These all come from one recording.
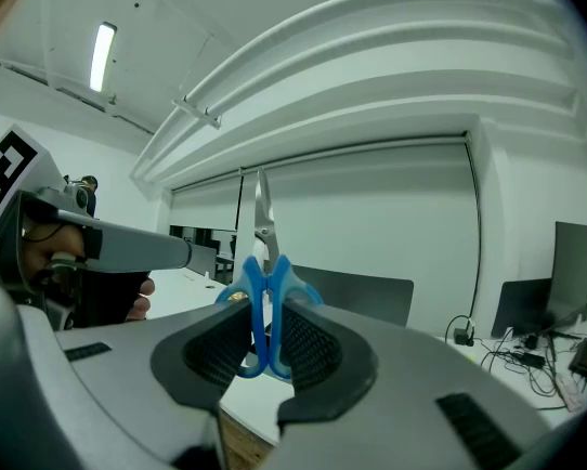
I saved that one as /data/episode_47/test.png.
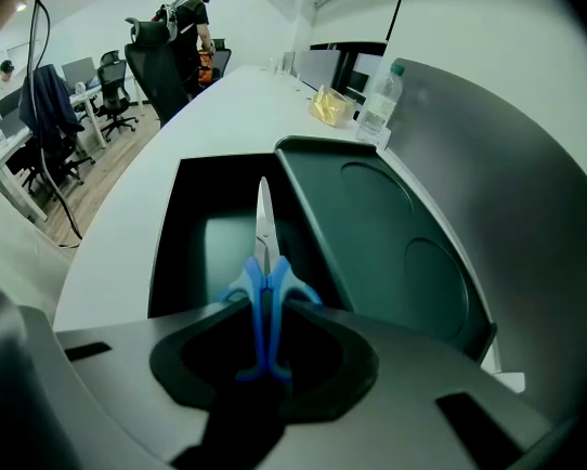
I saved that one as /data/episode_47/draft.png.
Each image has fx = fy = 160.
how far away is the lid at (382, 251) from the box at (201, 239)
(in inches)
About 6.5 inches, straight-line.
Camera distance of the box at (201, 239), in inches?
6.1 inches or so.
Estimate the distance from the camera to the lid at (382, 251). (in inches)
Looks like 4.4 inches.
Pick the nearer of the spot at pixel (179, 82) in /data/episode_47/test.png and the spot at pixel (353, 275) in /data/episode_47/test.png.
The spot at pixel (353, 275) in /data/episode_47/test.png is closer to the camera.
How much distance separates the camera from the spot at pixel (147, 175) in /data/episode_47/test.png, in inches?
Roughly 90.1 inches.
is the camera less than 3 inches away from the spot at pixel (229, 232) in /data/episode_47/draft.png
No
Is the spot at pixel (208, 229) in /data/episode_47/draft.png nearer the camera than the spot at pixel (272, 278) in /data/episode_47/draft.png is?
No
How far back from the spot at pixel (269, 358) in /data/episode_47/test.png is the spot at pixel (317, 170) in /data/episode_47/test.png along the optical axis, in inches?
That's about 40.6 inches.
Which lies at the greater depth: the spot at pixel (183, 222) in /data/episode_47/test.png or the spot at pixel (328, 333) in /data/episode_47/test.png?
The spot at pixel (183, 222) in /data/episode_47/test.png is more distant.
